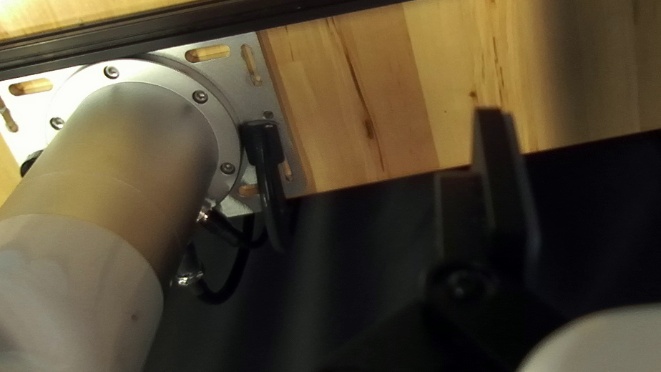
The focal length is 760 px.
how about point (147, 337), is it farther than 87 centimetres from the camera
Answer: No
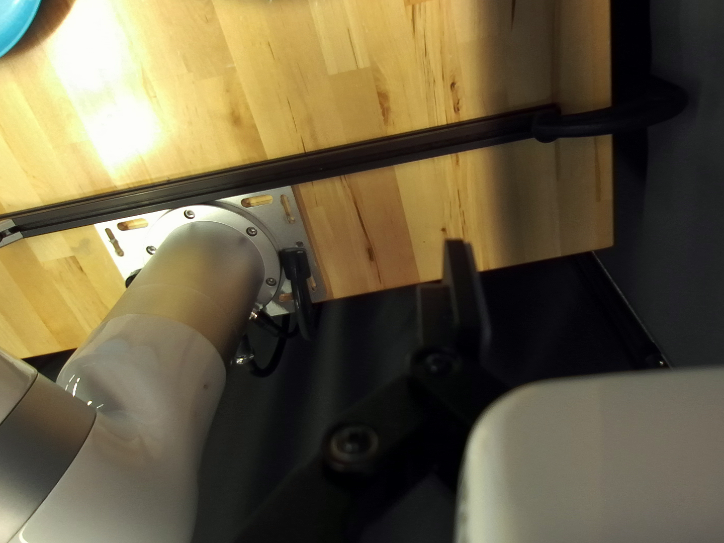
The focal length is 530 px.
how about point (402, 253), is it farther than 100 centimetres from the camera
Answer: No
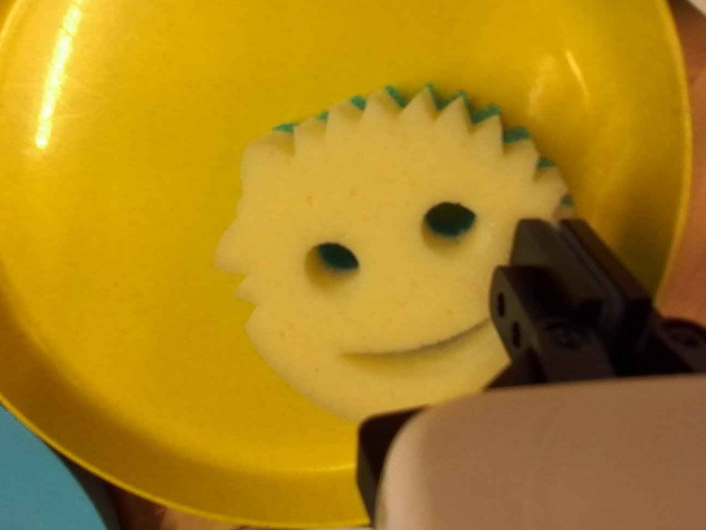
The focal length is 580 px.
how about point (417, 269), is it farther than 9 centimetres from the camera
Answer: Yes
